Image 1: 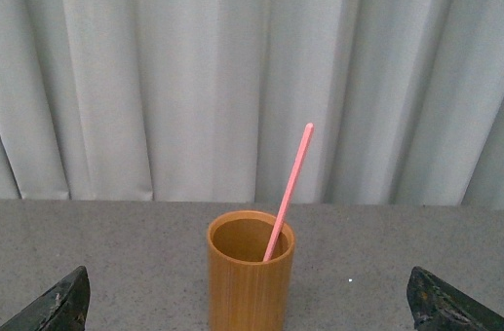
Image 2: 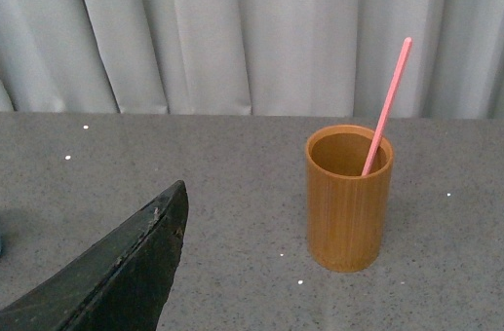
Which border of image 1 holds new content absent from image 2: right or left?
right
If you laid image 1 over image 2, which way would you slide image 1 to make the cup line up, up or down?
up
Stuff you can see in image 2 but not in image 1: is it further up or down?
down
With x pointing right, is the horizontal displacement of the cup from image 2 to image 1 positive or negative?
negative
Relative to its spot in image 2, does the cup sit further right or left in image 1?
left
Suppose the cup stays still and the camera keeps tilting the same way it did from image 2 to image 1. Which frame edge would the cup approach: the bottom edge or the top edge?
the bottom edge
